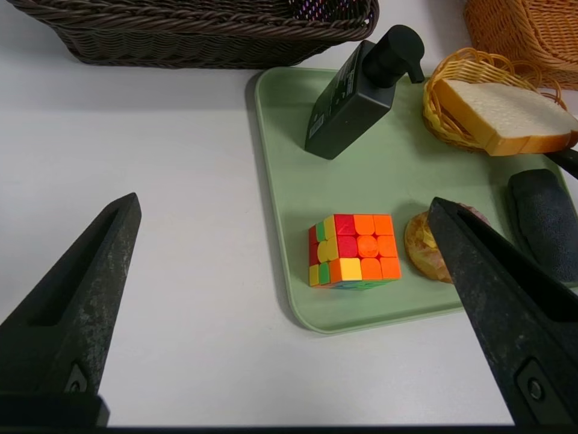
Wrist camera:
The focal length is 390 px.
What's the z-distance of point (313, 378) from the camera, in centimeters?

roughly 33.2 centimeters

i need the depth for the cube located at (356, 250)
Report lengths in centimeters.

roughly 31.7 centimeters

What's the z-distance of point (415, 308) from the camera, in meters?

roughly 0.385 meters

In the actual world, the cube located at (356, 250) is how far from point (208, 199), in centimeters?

roughly 13.6 centimeters

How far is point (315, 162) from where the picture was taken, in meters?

roughly 0.396 meters

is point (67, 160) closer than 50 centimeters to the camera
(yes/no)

yes

